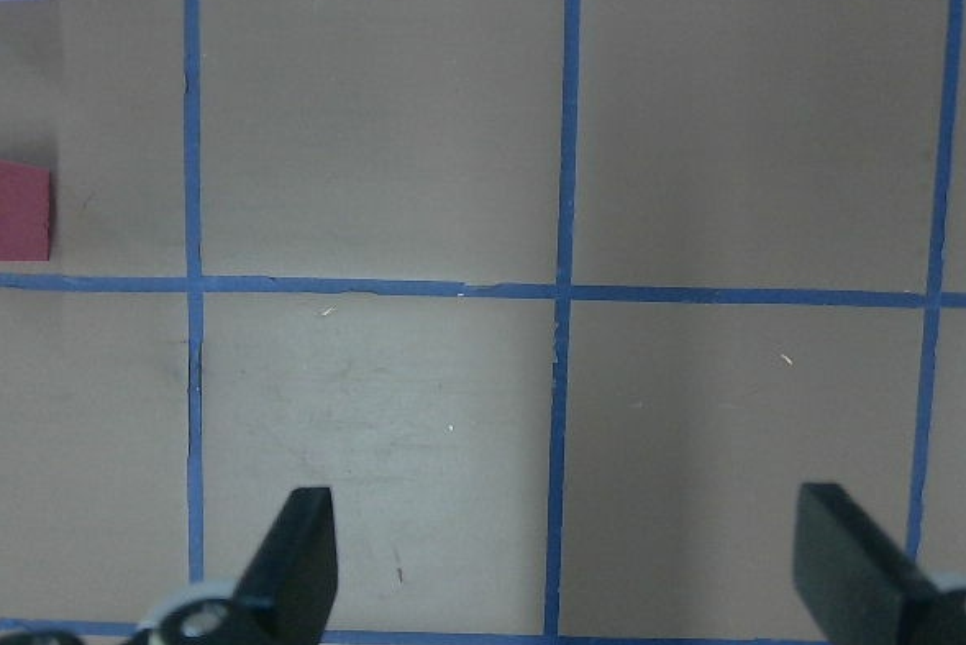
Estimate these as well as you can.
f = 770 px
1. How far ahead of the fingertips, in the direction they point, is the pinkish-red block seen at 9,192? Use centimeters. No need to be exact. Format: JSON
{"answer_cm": 31}
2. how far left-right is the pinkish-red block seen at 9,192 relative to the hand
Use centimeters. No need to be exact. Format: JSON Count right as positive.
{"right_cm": -32}
